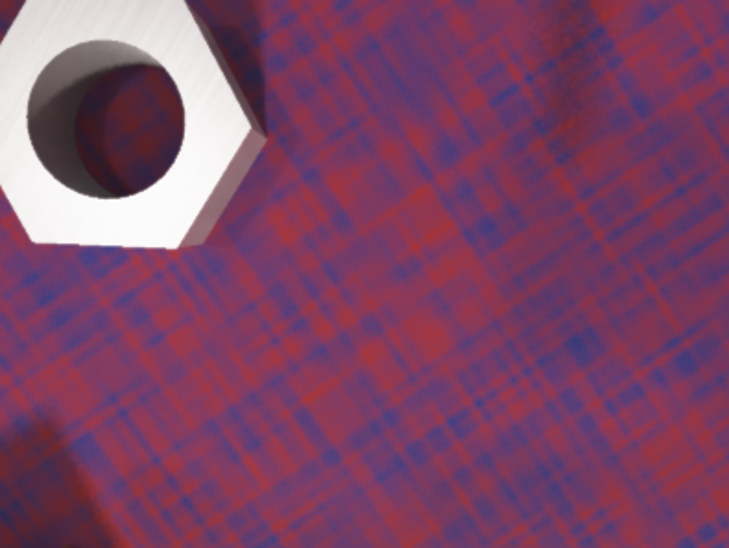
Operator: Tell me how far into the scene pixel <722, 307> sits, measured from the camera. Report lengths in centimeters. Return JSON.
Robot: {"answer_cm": 14.8}
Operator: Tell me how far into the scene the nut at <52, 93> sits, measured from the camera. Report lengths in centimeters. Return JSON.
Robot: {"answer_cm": 13.4}
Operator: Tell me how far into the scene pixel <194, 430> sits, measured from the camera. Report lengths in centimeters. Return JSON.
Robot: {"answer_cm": 15.1}
